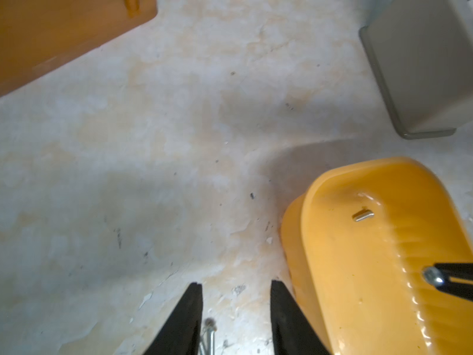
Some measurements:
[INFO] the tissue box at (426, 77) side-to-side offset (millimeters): 234 to the right
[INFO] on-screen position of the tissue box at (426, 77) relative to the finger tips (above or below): above
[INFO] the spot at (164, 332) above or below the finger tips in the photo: below
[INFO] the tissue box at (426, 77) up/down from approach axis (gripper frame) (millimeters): 80 up
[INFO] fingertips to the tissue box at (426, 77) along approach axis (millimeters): 218
